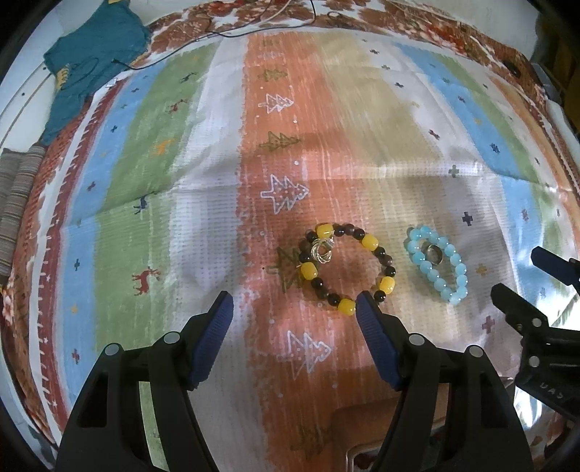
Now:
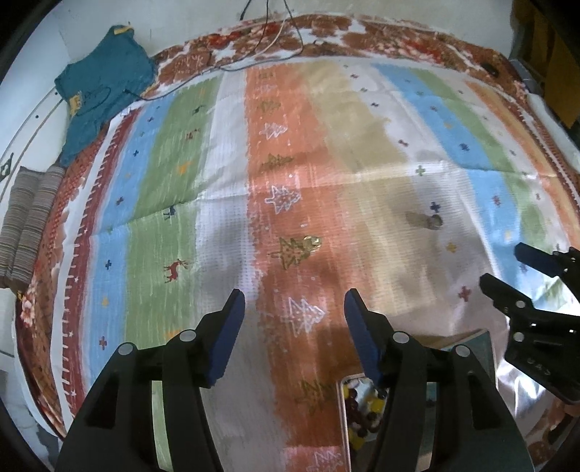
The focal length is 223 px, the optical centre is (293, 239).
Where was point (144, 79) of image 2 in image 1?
[135, 48]
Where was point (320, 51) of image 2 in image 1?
[335, 23]
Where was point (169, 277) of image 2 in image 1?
[139, 290]
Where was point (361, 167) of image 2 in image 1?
[387, 159]
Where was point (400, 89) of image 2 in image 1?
[425, 73]
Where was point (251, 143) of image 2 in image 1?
[247, 117]
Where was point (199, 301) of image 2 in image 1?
[174, 326]
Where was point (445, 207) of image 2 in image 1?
[477, 220]
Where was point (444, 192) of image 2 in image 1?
[477, 201]
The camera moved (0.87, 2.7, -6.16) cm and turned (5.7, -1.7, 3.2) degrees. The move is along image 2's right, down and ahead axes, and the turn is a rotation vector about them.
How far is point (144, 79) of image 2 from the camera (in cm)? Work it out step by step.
In image 1: (135, 48)
Lens distortion: too large to triangulate
Estimated depth ≈ 44.7 cm
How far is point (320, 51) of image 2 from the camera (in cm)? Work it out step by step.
In image 1: (335, 23)
Lens distortion: too large to triangulate
Estimated depth ≈ 45.1 cm
